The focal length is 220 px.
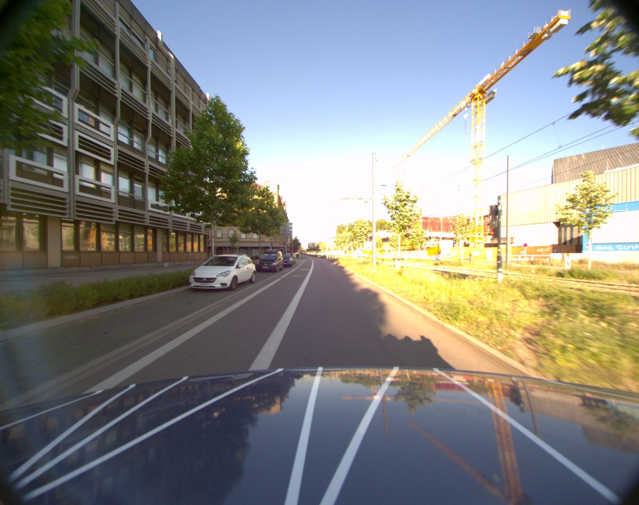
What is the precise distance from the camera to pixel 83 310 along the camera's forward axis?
5686mm

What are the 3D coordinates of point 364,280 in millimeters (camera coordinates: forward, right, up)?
(11953, 2316, -1386)

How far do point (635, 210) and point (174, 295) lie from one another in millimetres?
52645

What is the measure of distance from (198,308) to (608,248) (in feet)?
169

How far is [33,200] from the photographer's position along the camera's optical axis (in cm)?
1160

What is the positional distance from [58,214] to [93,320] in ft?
41.1

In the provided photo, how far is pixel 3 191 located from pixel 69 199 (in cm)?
246

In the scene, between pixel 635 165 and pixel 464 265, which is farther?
pixel 635 165

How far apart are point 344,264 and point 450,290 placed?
1868cm

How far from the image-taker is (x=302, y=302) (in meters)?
7.62

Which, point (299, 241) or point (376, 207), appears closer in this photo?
point (376, 207)

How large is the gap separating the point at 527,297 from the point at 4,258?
21.6 m

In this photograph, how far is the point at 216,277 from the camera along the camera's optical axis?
340 inches

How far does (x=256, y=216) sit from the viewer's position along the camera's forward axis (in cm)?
2537

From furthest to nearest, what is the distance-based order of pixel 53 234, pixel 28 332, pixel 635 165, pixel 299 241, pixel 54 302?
pixel 299 241 > pixel 635 165 > pixel 53 234 > pixel 54 302 > pixel 28 332

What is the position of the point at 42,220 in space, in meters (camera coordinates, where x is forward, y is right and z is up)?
(12.08, -15.00, 1.88)

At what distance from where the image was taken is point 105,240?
15.7 metres

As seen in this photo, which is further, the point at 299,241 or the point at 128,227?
the point at 299,241

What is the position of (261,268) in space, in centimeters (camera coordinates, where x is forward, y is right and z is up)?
(1813, -482, -106)

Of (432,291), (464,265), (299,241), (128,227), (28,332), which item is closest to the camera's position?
(28,332)

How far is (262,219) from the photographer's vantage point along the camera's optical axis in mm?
22052

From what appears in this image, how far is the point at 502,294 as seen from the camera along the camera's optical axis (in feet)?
22.5

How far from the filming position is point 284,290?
1020cm
